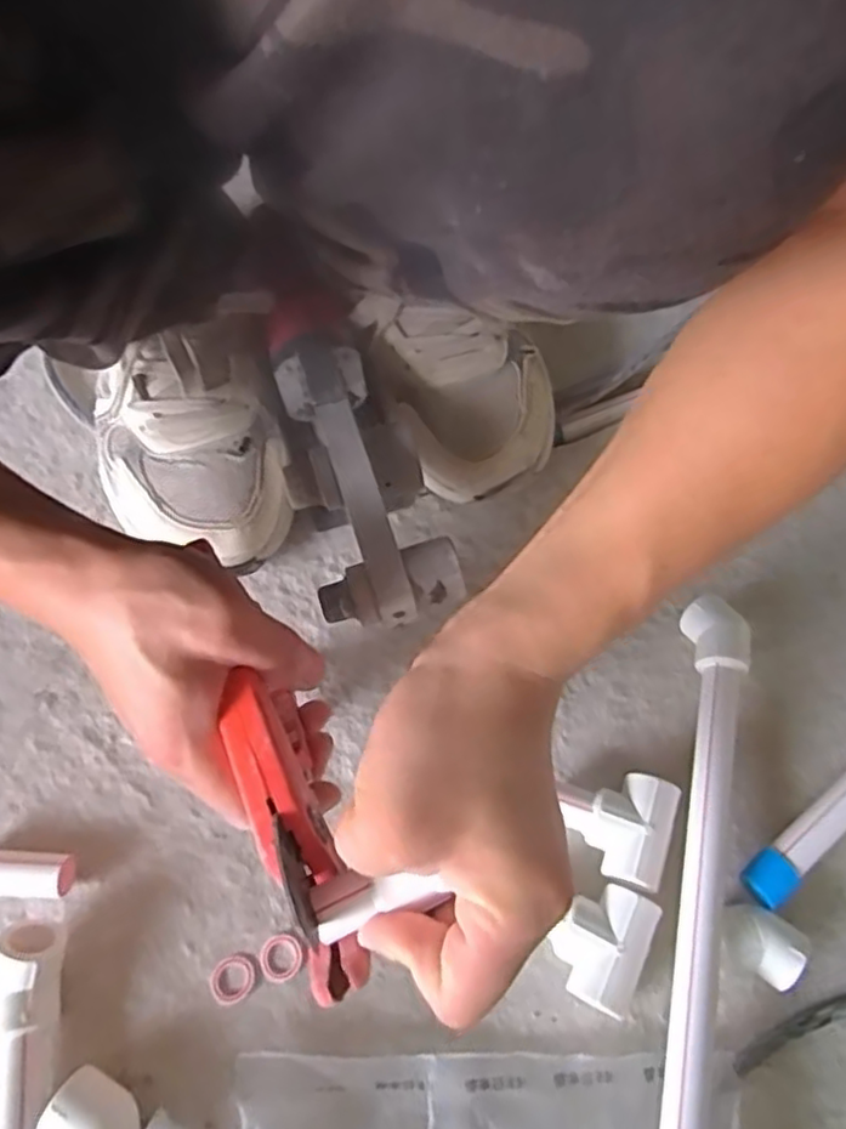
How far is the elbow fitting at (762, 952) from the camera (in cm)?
37.7
